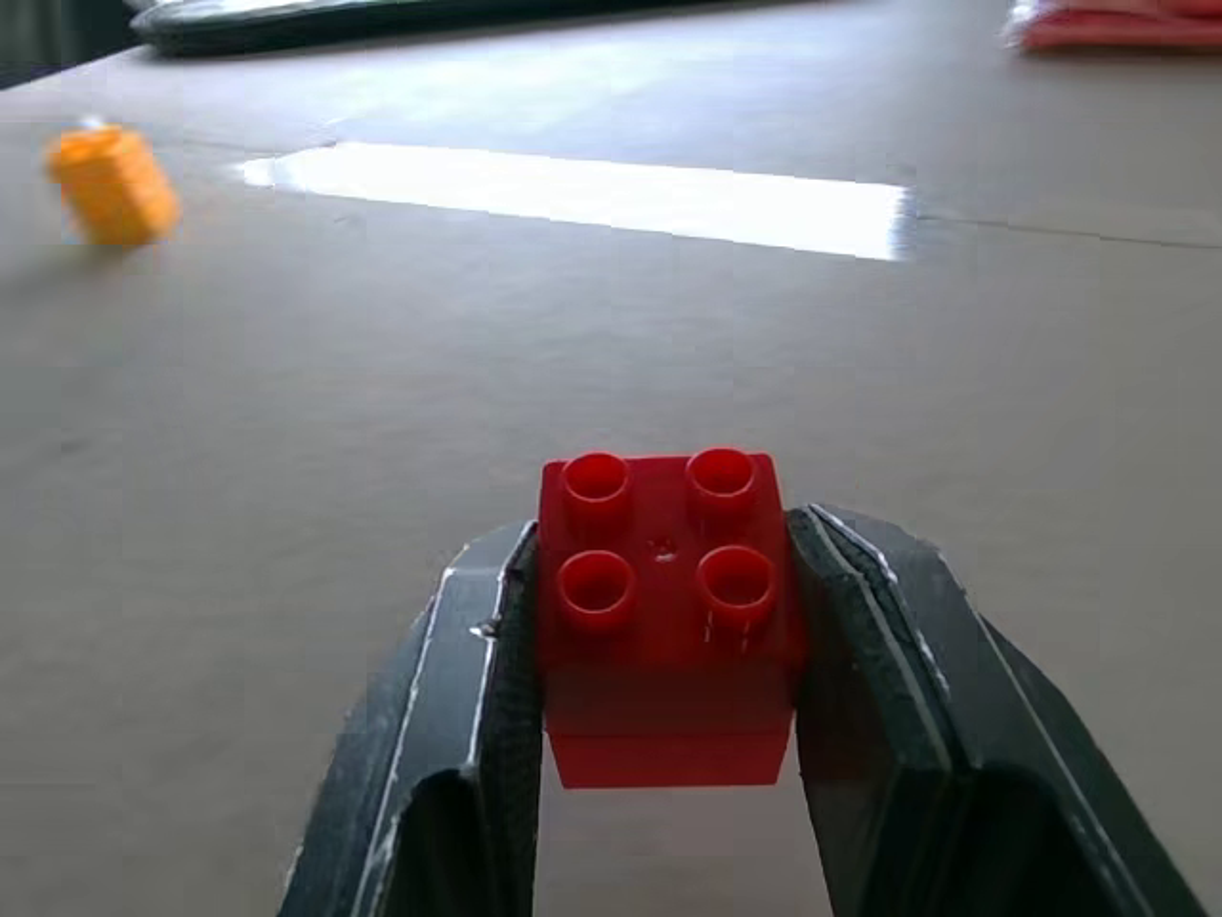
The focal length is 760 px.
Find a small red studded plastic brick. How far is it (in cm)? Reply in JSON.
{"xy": [667, 612], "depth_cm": 8.1}
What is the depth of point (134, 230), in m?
0.345
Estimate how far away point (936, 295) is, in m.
0.220
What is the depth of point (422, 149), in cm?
38.4
